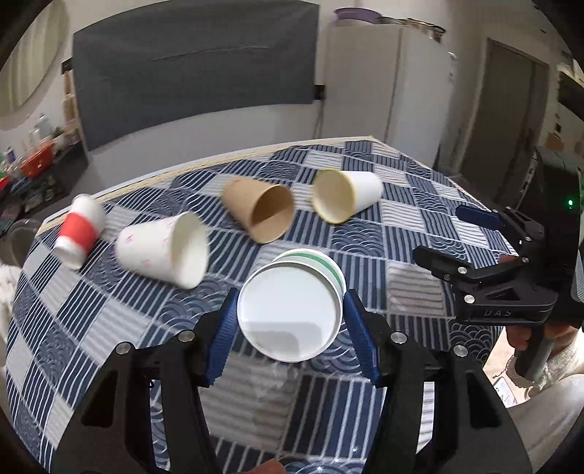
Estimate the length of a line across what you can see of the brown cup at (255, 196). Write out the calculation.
Physical span ~ 9.1 cm
Opposite edges: (239, 177), (285, 231)
Span in the image = sqrt((285 - 239)**2 + (231 - 177)**2) = 71 px
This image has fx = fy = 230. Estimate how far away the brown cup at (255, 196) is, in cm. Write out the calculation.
Depth = focal length * physical span / span in the image = 230 * 9.1 / 71 = 29.5 cm
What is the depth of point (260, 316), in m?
0.11
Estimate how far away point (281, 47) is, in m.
0.78
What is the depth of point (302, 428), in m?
0.12
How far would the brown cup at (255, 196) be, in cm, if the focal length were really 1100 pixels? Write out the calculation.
Depth = focal length * physical span / span in the image = 1100 * 9.1 / 71 = 141.0 cm
